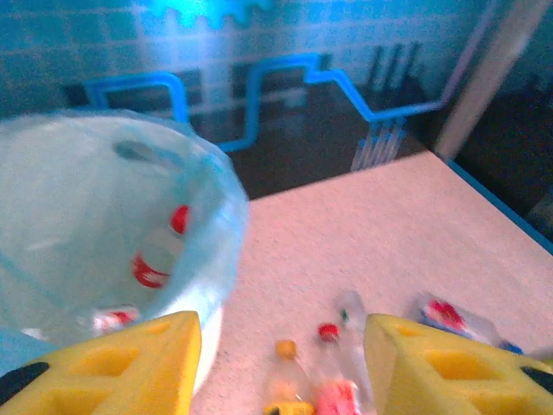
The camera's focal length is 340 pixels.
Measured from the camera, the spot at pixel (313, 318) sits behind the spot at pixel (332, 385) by 0.12 meters.
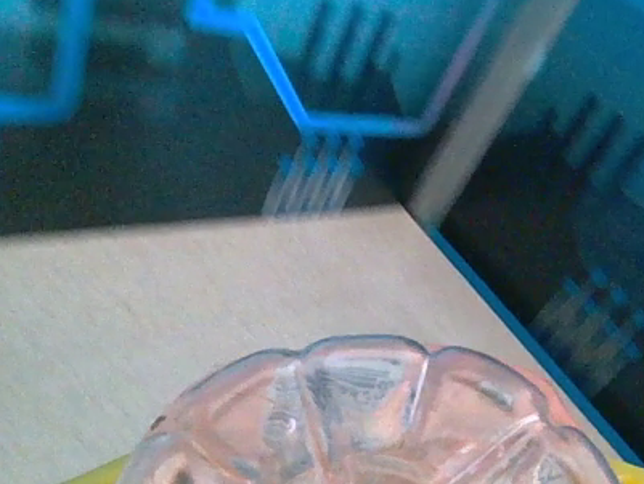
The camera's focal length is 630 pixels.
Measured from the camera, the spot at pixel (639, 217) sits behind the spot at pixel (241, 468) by 0.65 meters.
